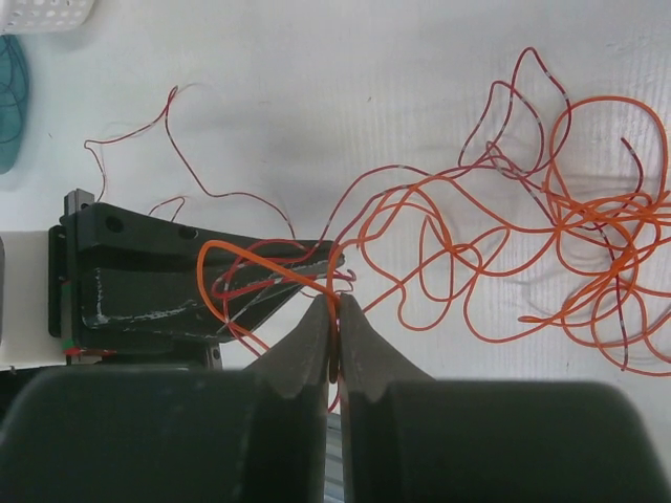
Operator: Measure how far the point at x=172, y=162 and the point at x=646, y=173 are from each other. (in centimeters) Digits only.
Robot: 34.9
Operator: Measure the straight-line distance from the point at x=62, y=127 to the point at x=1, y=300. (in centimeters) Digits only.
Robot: 35.4
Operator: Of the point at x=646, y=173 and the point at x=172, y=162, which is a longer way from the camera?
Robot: point at x=172, y=162
